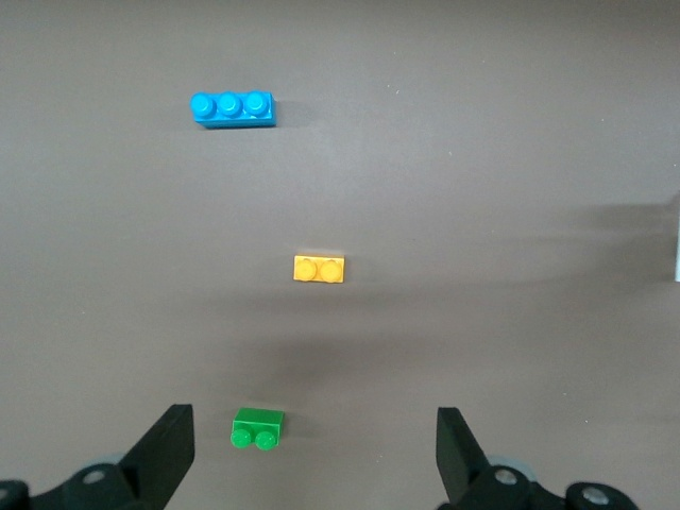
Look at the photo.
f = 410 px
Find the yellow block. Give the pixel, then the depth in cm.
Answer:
[320, 269], 52.0 cm
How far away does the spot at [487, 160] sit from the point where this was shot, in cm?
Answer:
54.3 cm.
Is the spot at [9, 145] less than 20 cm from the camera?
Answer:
No.
